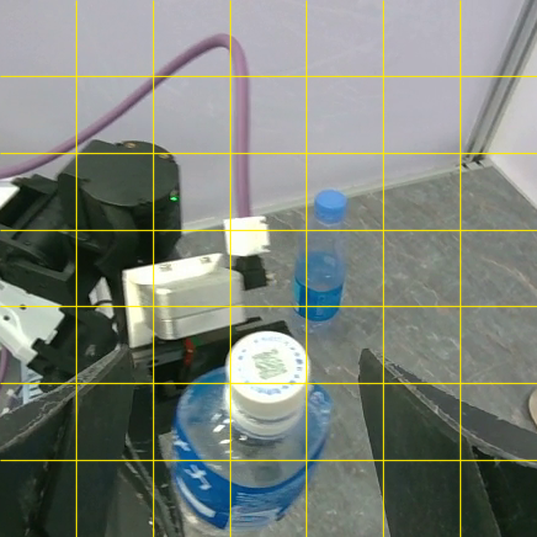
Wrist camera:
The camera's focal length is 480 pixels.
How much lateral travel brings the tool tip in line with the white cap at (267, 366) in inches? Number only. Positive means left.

-0.3

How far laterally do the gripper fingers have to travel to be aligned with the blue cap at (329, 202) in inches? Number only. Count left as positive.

-3.3

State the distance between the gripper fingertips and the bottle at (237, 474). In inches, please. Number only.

2.4

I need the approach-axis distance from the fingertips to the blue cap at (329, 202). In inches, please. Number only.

12.3

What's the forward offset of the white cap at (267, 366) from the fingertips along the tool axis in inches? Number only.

0.4

